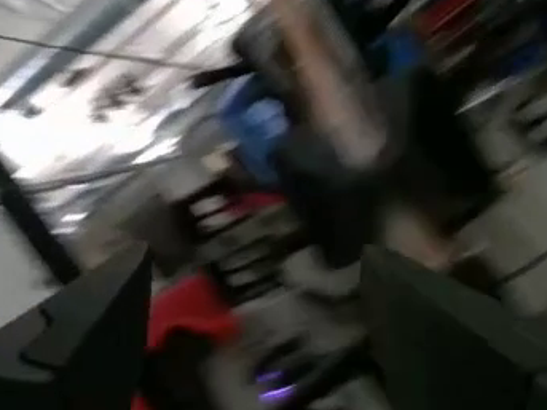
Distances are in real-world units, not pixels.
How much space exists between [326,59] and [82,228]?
5.048 metres

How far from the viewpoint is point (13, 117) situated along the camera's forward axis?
149.59 inches

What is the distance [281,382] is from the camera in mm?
1073

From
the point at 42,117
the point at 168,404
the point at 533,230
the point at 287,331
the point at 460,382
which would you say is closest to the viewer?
the point at 460,382

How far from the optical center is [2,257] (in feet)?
13.603

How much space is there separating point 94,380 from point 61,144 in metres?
4.921

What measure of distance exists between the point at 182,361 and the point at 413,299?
5.144 ft

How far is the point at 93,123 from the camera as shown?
4.590m

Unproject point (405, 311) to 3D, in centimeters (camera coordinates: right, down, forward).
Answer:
(2.1, 1.7, 8.9)

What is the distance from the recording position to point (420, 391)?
8.6 cm

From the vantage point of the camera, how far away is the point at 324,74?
246 mm

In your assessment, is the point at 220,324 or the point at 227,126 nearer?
the point at 227,126

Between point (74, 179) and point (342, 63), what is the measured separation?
16.219 ft

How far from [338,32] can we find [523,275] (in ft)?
9.783

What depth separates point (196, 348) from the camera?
5.223 ft

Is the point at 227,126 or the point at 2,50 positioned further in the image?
the point at 2,50

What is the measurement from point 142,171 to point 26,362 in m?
5.199

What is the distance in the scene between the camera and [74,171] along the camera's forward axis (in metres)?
4.679

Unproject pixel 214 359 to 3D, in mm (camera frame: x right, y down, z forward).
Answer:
(-172, 437, 1483)

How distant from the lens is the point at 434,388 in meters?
0.082

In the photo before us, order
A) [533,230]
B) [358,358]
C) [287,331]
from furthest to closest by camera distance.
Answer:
[533,230]
[287,331]
[358,358]

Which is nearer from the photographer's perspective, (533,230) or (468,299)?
(468,299)

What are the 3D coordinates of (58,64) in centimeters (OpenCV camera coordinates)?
(-158.6, -103.3, 359.5)
